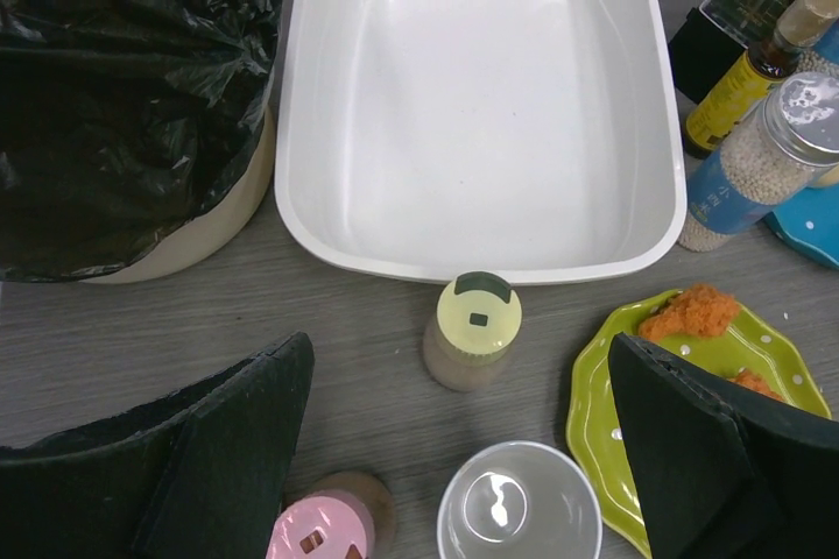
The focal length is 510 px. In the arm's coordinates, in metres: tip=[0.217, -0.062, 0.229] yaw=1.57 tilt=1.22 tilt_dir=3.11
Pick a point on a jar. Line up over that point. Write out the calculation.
Jar: pixel (802, 131)
Where the gripper would land: (443, 411)
Gap right in the image ≈ 0.195 m
Gap up in the image ≈ 0.142 m
Image right, in the arm's axes = (cos(yaw), sin(yaw)) = (cos(1.57), sin(1.57)) = (0.001, 1.000)
Image up, in the arm's axes = (-sin(yaw), cos(yaw)) = (-1.000, 0.001)
Move = gap right × image right + gap up × image up = 0.195 × (0.001, 1.000) + 0.142 × (-1.000, 0.001) = (-0.142, 0.195) m
New position = tip + move = (0.217, -0.062) + (-0.142, 0.195) = (0.075, 0.133) m
Distance to move = √((-0.142)² + 0.195²) = 0.241 m
Lined up already (within 0.02 m)? 0.241 ≥ 0.02, so no
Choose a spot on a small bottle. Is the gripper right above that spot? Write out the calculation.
Small bottle: pixel (763, 66)
Where the gripper would land: (443, 411)
Gap right in the image ≈ 0.219 m
Gap up in the image ≈ 0.228 m
Image right, in the arm's axes = (cos(yaw), sin(yaw)) = (cos(1.57), sin(1.57)) = (0.001, 1.000)
Image up, in the arm's axes = (-sin(yaw), cos(yaw)) = (-1.000, 0.001)
Move = gap right × image right + gap up × image up = 0.219 × (0.001, 1.000) + 0.228 × (-1.000, 0.001) = (-0.228, 0.219) m
New position = tip + move = (0.217, -0.062) + (-0.228, 0.219) = (-0.011, 0.157) m
Distance to move = √((-0.228)² + 0.219²) = 0.316 m
Lined up (within 0.02 m)? 0.316 ≥ 0.02, so no
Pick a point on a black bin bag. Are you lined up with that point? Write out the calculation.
Black bin bag: pixel (126, 80)
Where the gripper would land: (443, 411)
Gap right in the image ≈ -0.133 m
Gap up in the image ≈ 0.108 m
Image right, in the arm's axes = (cos(yaw), sin(yaw)) = (cos(1.57), sin(1.57)) = (0.001, 1.000)
Image up, in the arm's axes = (-sin(yaw), cos(yaw)) = (-1.000, 0.001)
Move = gap right × image right + gap up × image up = -0.133 × (0.001, 1.000) + 0.108 × (-1.000, 0.001) = (-0.108, -0.133) m
New position = tip + move = (0.217, -0.062) + (-0.108, -0.133) = (0.109, -0.195) m
Distance to move = √((-0.108)² + (-0.133)²) = 0.171 m
Lined up (within 0.02 m)? 0.171 ≥ 0.02, so no
